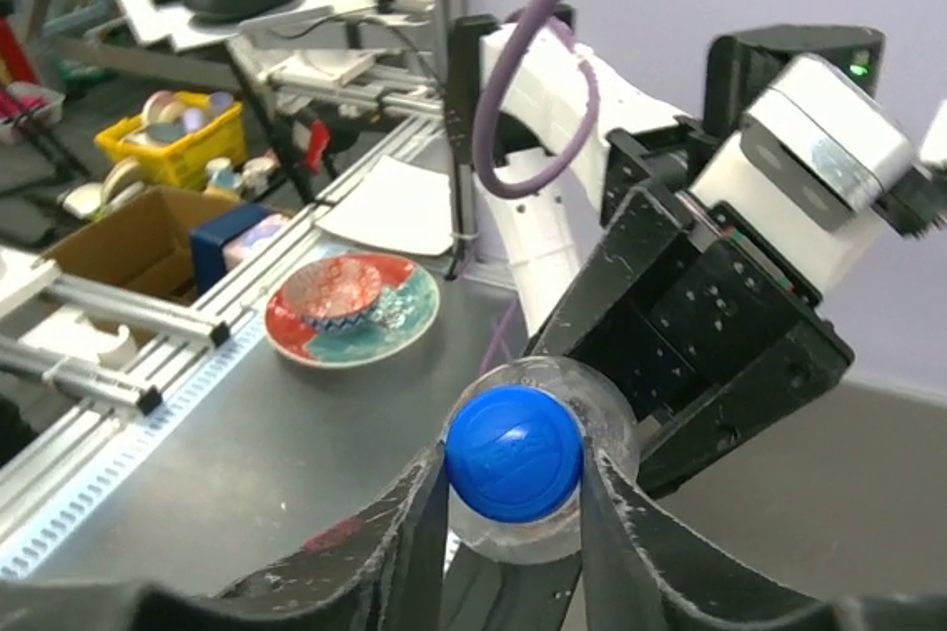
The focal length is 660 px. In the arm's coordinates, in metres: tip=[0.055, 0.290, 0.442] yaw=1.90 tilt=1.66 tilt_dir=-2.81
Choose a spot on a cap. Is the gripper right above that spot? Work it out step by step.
Cap: pixel (513, 450)
Spot straight below the gripper: below the picture
Offset right in the picture ≈ -0.001 m
Offset up in the picture ≈ -0.007 m (as if seen from straight overhead; perspective puts the point's pixel above the landing spot)
Picture right, in the arm's axes = (cos(yaw), sin(yaw)) = (cos(1.90), sin(1.90)) = (-0.323, 0.946)
Picture up, in the arm's axes = (-sin(yaw), cos(yaw)) = (-0.946, -0.323)
Move = offset right × picture right + offset up × picture up = -0.001 × (-0.323, 0.946) + (-0.007) × (-0.946, -0.323) = (0.007, 0.001) m
New position = tip + move = (0.055, 0.290) + (0.007, 0.001) = (0.062, 0.291) m
Distance to move = √(0.007² + 0.001²) = 0.007 m
Lined up (within 0.02 m)? 0.007 < 0.02, so yes
